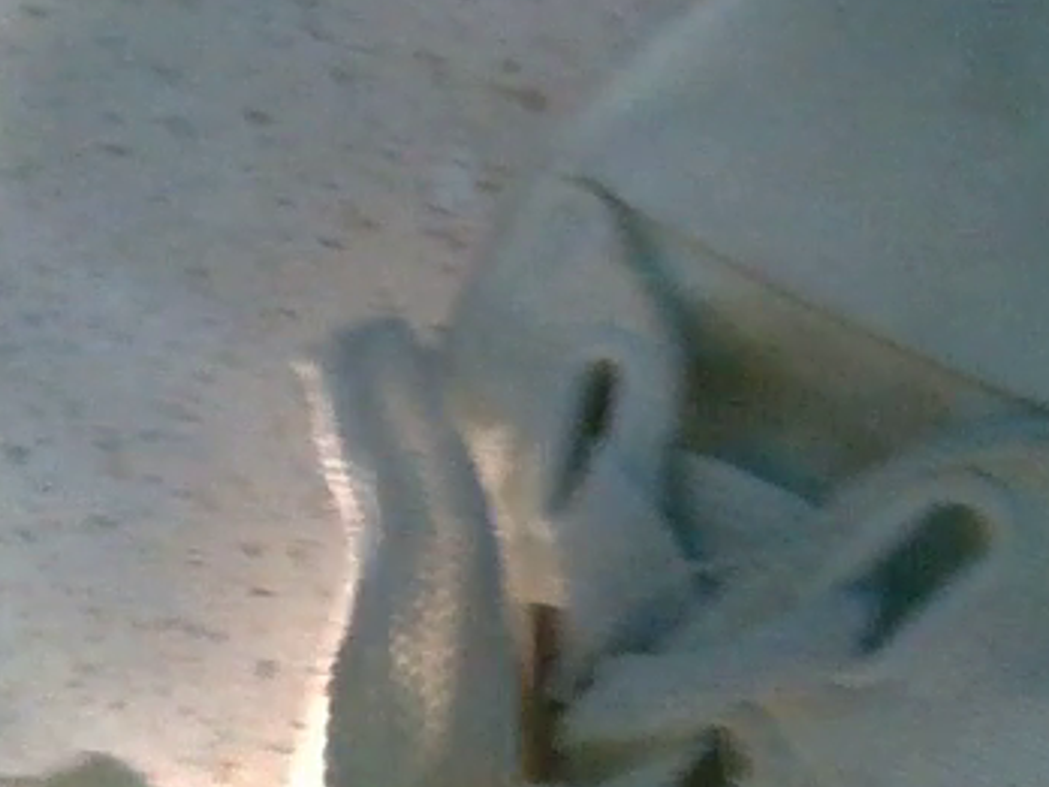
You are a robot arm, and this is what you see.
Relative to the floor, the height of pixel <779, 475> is 50 millimetres.
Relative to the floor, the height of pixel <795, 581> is 55 millimetres.
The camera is 158 millimetres above the floor.
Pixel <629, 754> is 61 millimetres above the floor.
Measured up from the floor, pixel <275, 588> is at 0 millimetres.
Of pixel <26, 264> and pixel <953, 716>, pixel <953, 716> is higher.
